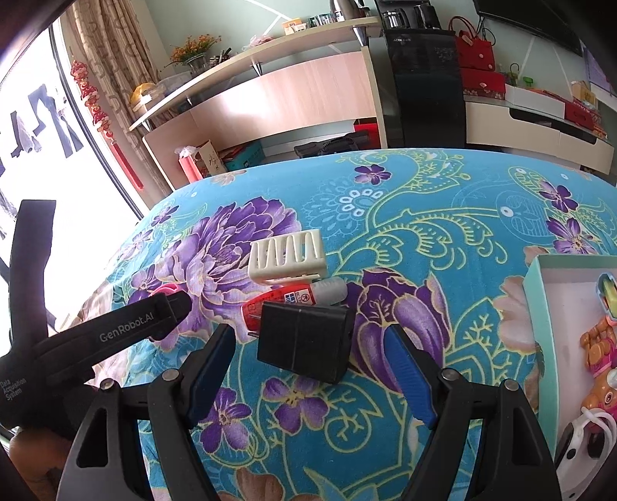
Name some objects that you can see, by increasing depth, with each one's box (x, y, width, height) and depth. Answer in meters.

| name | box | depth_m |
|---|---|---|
| white plastic toy | [248, 229, 79, 56] | 0.147 |
| red glue bottle | [242, 277, 105, 55] | 0.161 |
| red box | [354, 119, 27, 31] | 1.120 |
| red box | [179, 153, 26, 30] | 1.146 |
| white box | [198, 140, 30, 36] | 1.235 |
| teal box | [222, 140, 43, 31] | 1.486 |

